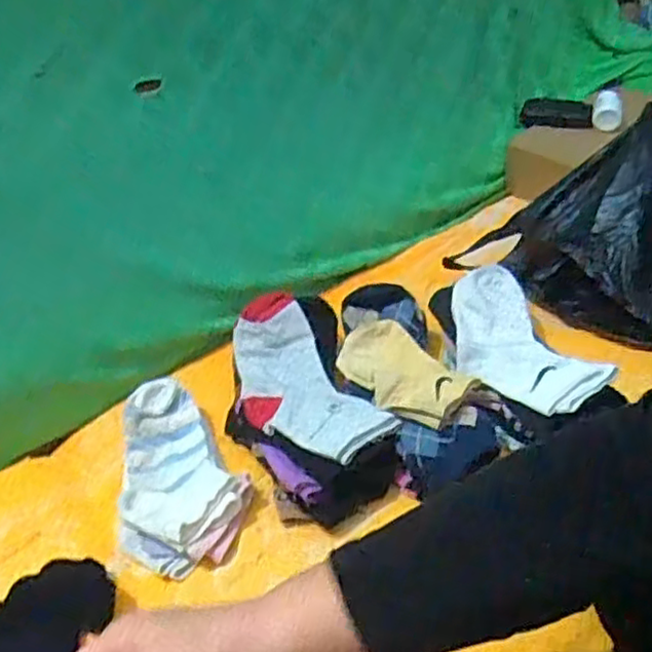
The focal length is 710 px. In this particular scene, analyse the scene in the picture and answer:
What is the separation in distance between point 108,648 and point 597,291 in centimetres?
64.3

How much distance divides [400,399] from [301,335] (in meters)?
0.152

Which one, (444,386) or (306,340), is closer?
(444,386)

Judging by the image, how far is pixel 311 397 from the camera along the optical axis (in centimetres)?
69.4

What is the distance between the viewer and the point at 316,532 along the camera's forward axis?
62.8cm

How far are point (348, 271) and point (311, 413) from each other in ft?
1.018

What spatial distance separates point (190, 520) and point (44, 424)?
0.266 metres

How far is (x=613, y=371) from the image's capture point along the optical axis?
25.47 inches

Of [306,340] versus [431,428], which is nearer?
[431,428]

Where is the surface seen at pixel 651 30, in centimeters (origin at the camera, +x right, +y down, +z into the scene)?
(55.4, -50.2, 117.8)

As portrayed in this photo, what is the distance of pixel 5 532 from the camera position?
2.187 ft

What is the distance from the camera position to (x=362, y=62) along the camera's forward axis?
0.952 meters

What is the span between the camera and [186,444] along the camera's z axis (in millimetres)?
711

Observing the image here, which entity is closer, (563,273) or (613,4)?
(563,273)

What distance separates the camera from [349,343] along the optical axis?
0.775 meters

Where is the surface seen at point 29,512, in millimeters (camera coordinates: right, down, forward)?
(-274, 175, 685)

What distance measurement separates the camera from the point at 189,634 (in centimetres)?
36.0

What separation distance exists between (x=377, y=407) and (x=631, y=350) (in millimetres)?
311

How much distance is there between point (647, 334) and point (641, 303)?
0.035m

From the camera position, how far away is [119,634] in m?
0.374

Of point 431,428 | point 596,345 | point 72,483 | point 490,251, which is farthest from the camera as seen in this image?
point 490,251

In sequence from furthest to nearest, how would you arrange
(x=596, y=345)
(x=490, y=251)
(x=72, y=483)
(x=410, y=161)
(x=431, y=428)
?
(x=410, y=161) > (x=490, y=251) > (x=596, y=345) > (x=72, y=483) > (x=431, y=428)

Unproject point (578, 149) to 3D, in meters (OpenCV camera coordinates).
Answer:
(0.382, -0.267, 1.053)
